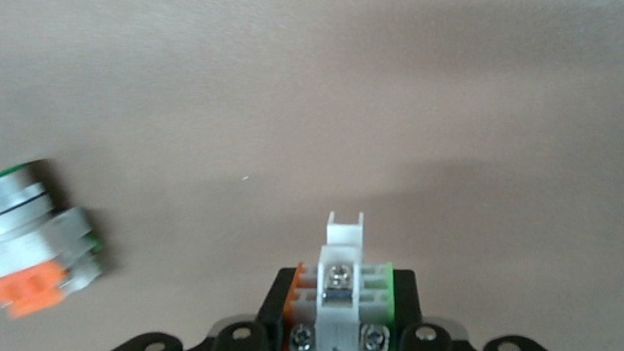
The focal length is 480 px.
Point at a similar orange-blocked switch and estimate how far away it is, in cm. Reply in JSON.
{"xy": [31, 246], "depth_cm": 20.3}
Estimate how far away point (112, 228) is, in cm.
23.0
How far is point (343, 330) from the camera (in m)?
0.122
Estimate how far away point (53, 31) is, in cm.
20.8
